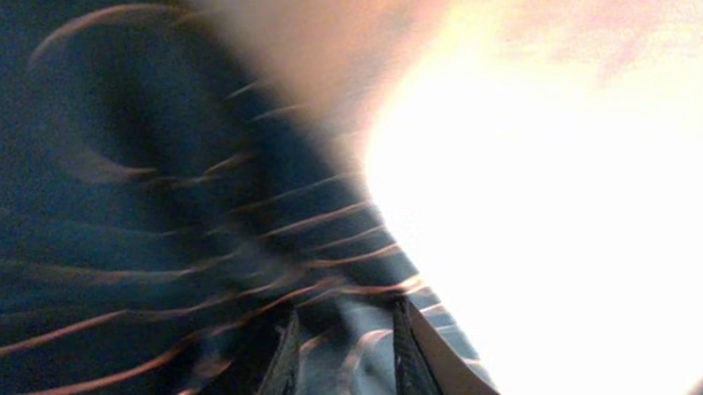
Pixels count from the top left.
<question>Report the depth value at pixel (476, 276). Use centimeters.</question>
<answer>10.8 cm, roughly.</answer>
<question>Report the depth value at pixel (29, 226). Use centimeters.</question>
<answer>7.4 cm, roughly.</answer>
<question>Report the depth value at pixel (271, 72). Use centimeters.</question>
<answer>8.2 cm, roughly.</answer>
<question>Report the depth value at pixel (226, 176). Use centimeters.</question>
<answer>8.7 cm, roughly.</answer>
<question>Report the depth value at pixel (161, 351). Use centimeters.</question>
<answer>8.9 cm, roughly.</answer>
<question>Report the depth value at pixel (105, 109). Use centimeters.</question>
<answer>7.3 cm, roughly.</answer>
